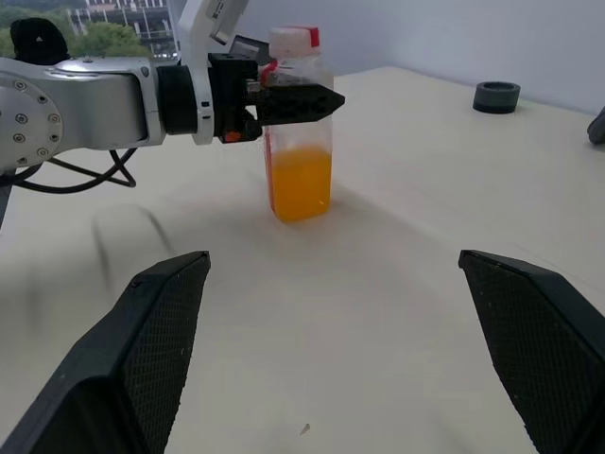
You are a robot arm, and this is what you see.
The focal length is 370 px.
Looking through the camera, the point at (345, 230) is about 343 mm away.
From the viewpoint of this photo, the point at (177, 323) is 77 mm away.
In this image, the depth of the point at (204, 50) is roughly 257 mm.
Of the point at (285, 161) and the point at (146, 320), the more remote from the camera is the point at (285, 161).
The vector from the point at (285, 161) to the point at (345, 230) has a length of 84 mm.
The 3D distance between the point at (177, 323) and the point at (204, 50) comes to 233 mm.
